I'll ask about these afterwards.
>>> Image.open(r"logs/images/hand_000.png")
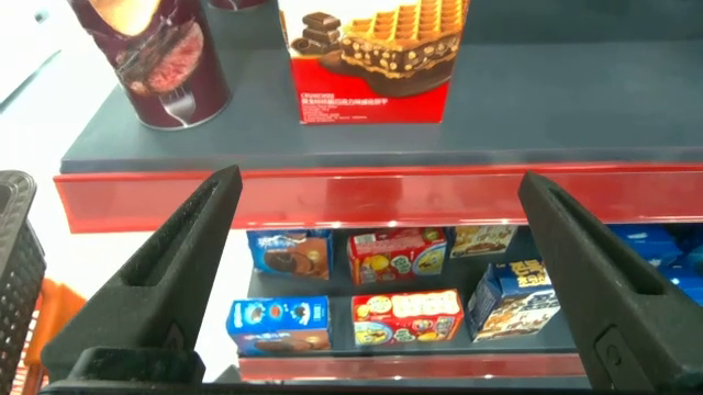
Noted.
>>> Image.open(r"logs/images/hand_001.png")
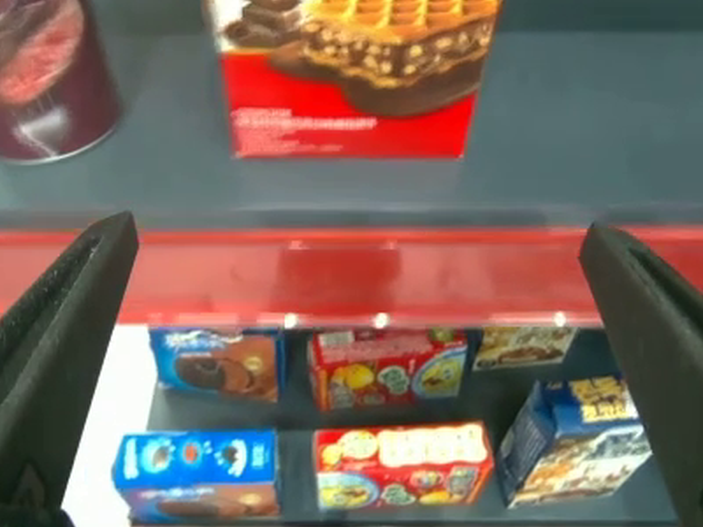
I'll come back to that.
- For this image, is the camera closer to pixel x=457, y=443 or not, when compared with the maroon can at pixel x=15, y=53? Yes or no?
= no
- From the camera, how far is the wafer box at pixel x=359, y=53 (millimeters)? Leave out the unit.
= 209
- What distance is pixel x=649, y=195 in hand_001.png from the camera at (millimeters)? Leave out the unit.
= 236
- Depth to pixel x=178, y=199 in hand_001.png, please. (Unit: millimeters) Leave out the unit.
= 225
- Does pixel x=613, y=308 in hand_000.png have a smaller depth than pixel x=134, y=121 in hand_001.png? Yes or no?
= yes
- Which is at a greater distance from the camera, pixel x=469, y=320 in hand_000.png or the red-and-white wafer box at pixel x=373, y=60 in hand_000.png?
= pixel x=469, y=320 in hand_000.png
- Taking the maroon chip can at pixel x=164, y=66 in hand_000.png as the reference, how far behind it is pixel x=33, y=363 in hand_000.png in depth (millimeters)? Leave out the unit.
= 74
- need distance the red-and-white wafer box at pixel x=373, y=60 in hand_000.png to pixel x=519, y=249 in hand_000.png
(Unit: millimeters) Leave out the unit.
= 512
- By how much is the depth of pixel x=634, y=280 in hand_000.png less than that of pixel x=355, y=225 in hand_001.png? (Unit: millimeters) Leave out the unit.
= 143
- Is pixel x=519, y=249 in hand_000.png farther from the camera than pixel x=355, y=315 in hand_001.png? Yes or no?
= yes
